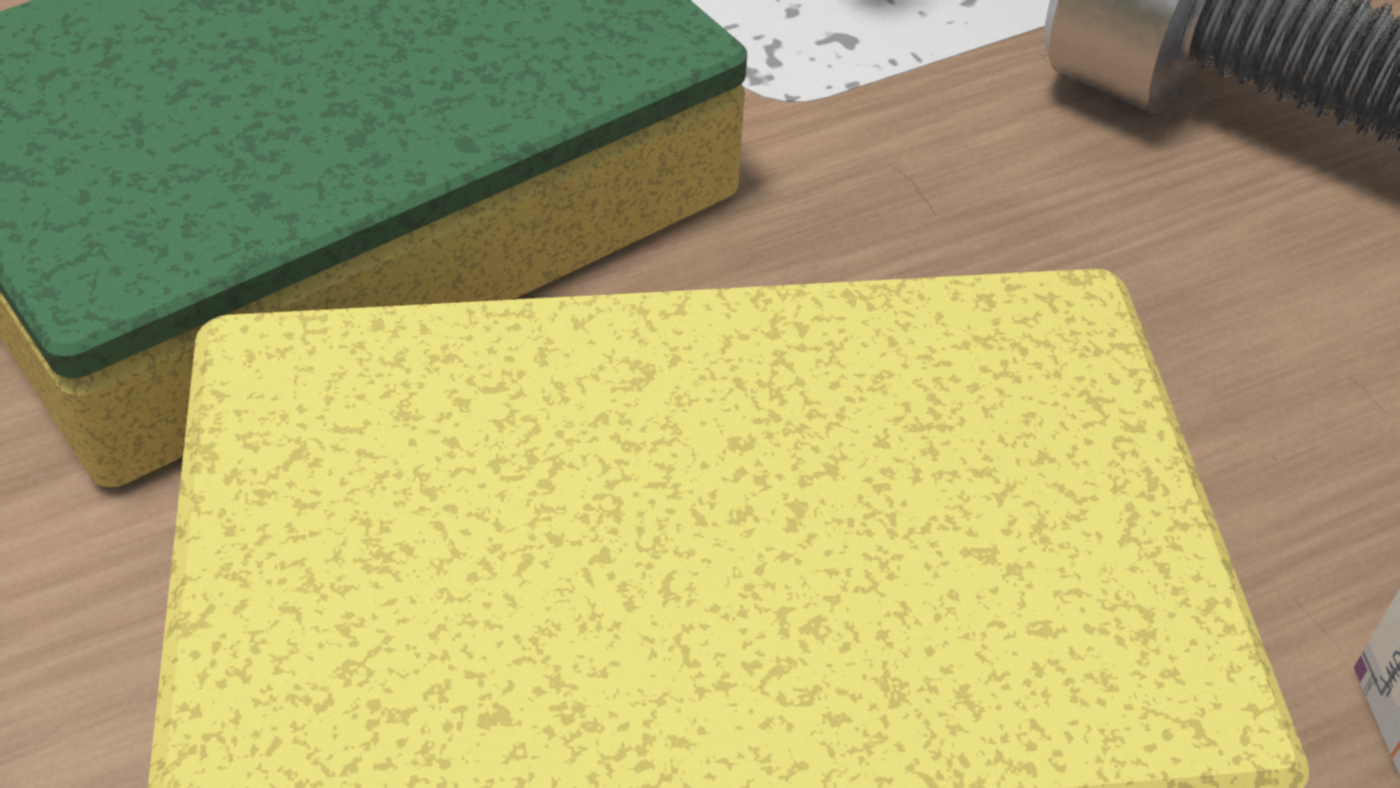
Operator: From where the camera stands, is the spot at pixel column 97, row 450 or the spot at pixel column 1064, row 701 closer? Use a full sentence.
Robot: Measured from the camera, the closer of the spot at pixel column 97, row 450 and the spot at pixel column 1064, row 701 is the spot at pixel column 1064, row 701.
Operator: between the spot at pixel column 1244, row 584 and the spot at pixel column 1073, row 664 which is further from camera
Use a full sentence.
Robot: Of the pair the spot at pixel column 1244, row 584 and the spot at pixel column 1073, row 664, the one farther out is the spot at pixel column 1244, row 584.
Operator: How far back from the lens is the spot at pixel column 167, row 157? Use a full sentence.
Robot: The range from the camera to the spot at pixel column 167, row 157 is 22.8 cm.
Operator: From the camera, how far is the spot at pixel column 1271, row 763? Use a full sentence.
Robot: The distance between the lens and the spot at pixel column 1271, row 763 is 17.2 cm.
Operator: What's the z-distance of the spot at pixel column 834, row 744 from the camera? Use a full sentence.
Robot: The depth of the spot at pixel column 834, row 744 is 17.2 cm.
